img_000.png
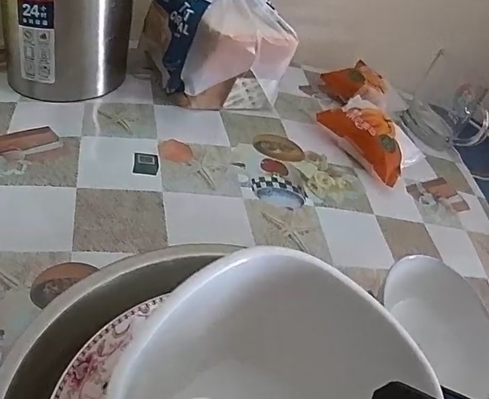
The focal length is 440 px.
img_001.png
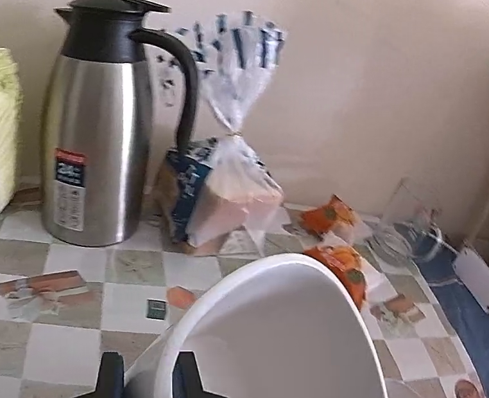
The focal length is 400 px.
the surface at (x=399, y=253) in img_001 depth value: 591 mm
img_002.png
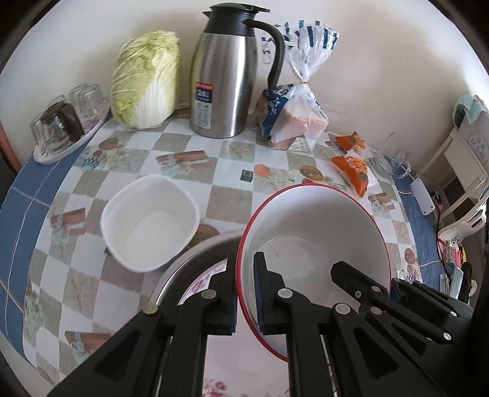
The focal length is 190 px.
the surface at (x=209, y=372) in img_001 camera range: 164 mm
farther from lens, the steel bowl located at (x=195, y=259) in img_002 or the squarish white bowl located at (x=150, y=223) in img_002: The squarish white bowl
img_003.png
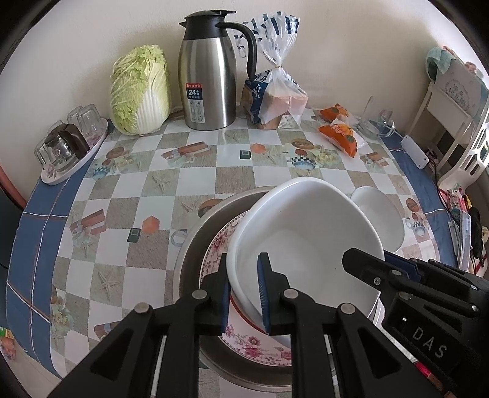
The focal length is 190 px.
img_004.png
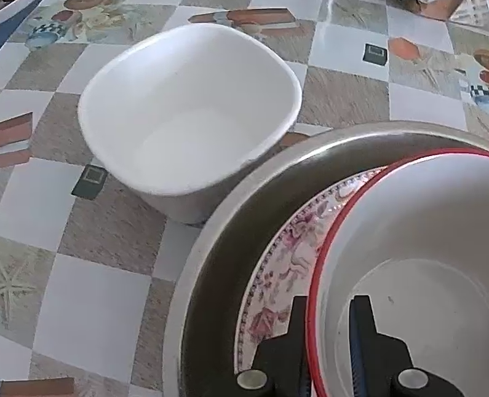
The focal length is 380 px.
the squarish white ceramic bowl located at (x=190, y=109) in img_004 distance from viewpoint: 258 mm
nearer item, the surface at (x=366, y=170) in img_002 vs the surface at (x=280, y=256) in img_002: The surface at (x=280, y=256) in img_002
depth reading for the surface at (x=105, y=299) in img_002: 175 mm
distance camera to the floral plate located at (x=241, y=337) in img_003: 155 mm
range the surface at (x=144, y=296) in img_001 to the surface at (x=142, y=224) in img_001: 128 mm
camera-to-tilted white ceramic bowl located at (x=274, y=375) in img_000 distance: 159 mm
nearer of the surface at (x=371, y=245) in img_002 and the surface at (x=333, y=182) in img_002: The surface at (x=371, y=245) in img_002
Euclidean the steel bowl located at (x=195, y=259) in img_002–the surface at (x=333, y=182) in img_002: 310 mm
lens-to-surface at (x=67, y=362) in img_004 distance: 184 mm
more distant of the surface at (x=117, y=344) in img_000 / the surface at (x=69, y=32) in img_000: The surface at (x=69, y=32) in img_000
